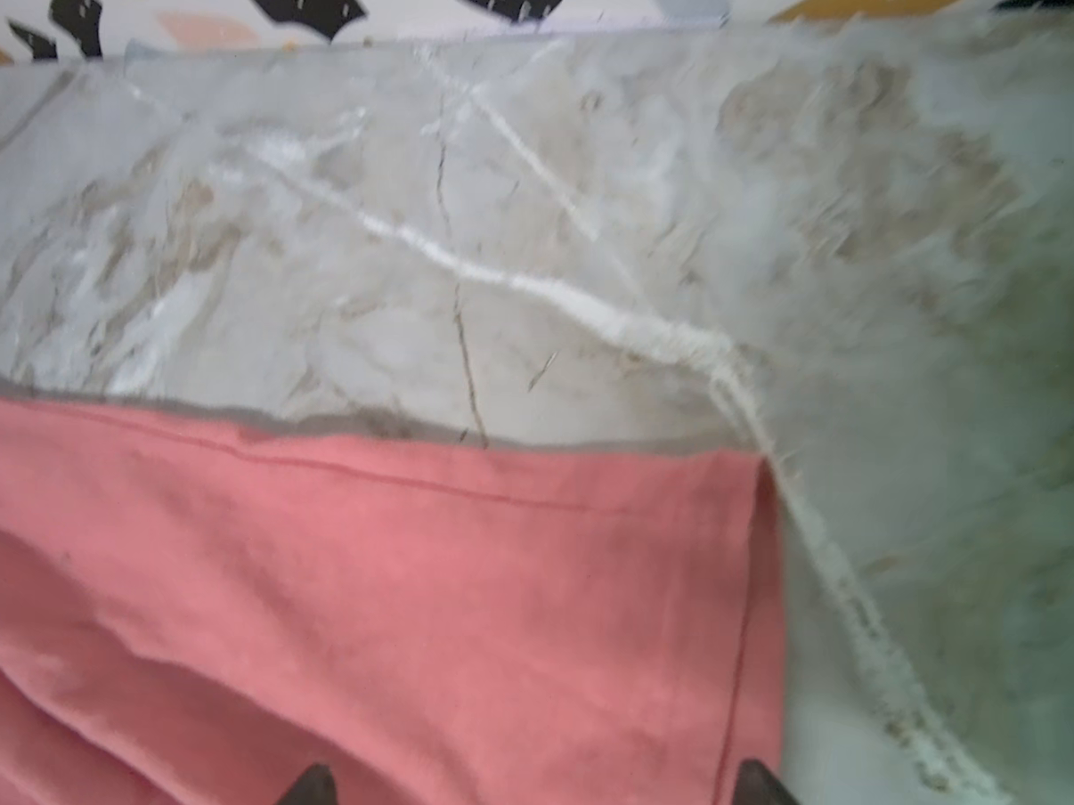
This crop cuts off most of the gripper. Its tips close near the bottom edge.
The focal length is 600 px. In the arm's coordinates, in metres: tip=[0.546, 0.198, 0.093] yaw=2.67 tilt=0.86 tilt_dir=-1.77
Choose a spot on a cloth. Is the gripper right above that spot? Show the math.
Cloth: pixel (52, 622)
Spot straight below the gripper: (606, 751)
Offset right in the picture ≈ -0.192 m
Offset up in the picture ≈ 0.035 m
Picture right, in the arm's axes = (cos(yaw), sin(yaw)) = (cos(2.67), sin(2.67)) = (-0.891, 0.454)
Picture up, in the arm's axes = (-sin(yaw), cos(yaw)) = (-0.454, -0.891)
Move = offset right × picture right + offset up × picture up = -0.192 × (-0.891, 0.454) + 0.035 × (-0.454, -0.891) = (0.155, -0.118) m
New position = tip + move = (0.546, 0.198) + (0.155, -0.118) = (0.701, 0.080) m
Distance to move = √(0.155² + (-0.118)²) = 0.195 m
Lined up (within 0.02 m)? 0.195 ≥ 0.02, so no
